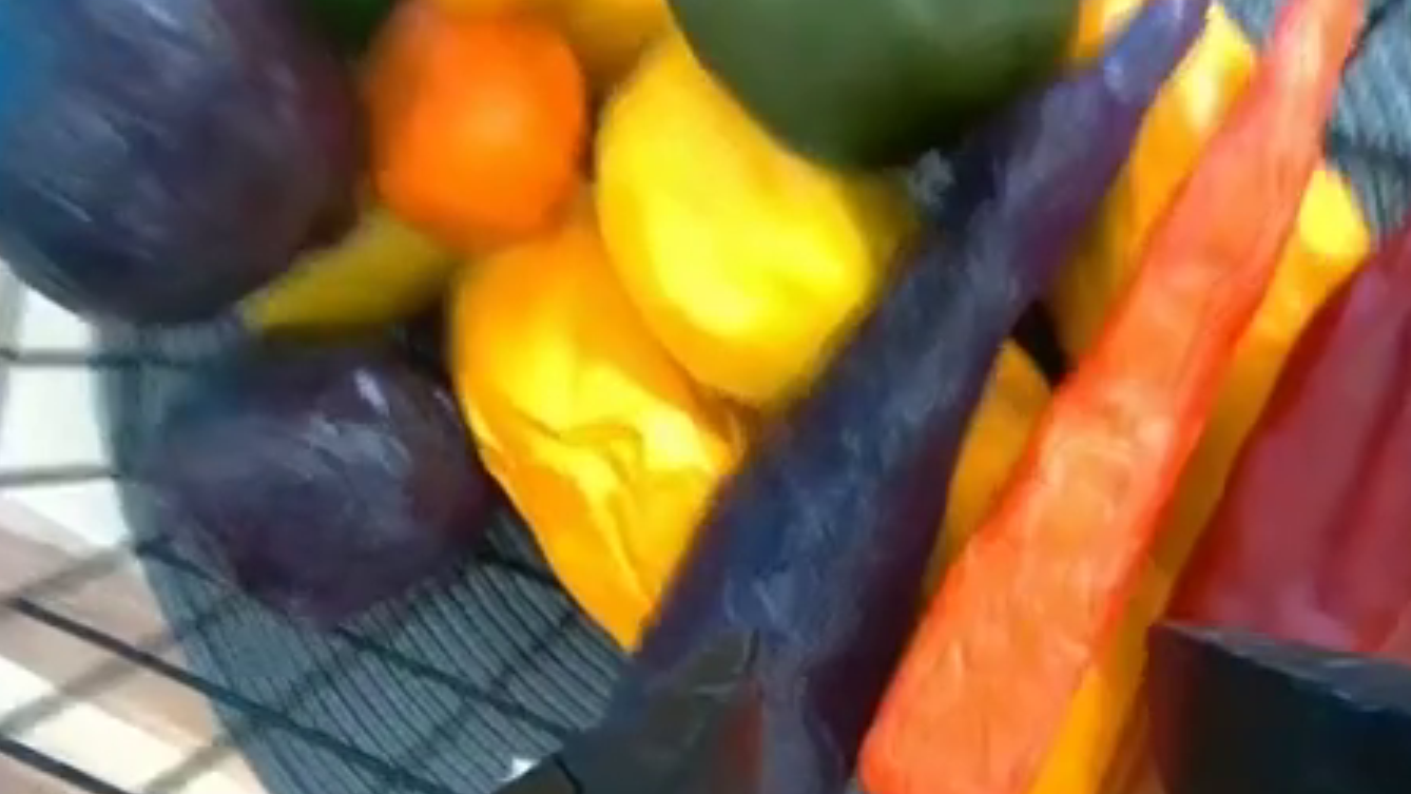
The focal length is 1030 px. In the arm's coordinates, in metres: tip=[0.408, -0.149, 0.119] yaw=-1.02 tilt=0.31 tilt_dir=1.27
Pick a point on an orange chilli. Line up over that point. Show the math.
Orange chilli: at (1102, 520)
Going straight down, the gripper lands at: (994, 580)
Error right in the image ≈ 0.016 m
Error up in the image ≈ 0.008 m
Image right, in the arm's axes = (cos(yaw), sin(yaw)) = (cos(-1.02), sin(-1.02)) = (0.523, -0.852)
Image up, in the arm's axes = (-sin(yaw), cos(yaw)) = (0.852, 0.523)
Move = error right * image right + error up * image up = 0.016 * (0.523, -0.852) + 0.008 * (0.852, 0.523) = (0.015, -0.009) m
Goal = tip + move = (0.408, -0.149) + (0.015, -0.009) = (0.423, -0.158) m
Distance to move = sqrt(0.015^2 + (-0.009)^2) = 0.017 m
Lined up before the move (within 0.02 m)? 0.017 < 0.02, so yes
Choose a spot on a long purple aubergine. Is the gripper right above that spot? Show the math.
Long purple aubergine: at (893, 393)
Going straight down, the gripper lands at: (994, 580)
Error right in the image ≈ -0.015 m
Error up in the image ≈ 0.027 m
Image right, in the arm's axes = (cos(yaw), sin(yaw)) = (cos(-1.02), sin(-1.02)) = (0.523, -0.852)
Image up, in the arm's axes = (-sin(yaw), cos(yaw)) = (0.852, 0.523)
Move = error right * image right + error up * image up = -0.015 * (0.523, -0.852) + 0.027 * (0.852, 0.523) = (0.015, 0.027) m
Goal = tip + move = (0.408, -0.149) + (0.015, 0.027) = (0.423, -0.122) m
Distance to move = sqrt(0.015^2 + 0.027^2) = 0.031 m
Lined up (within 0.02 m)? 0.031 >= 0.02, so no
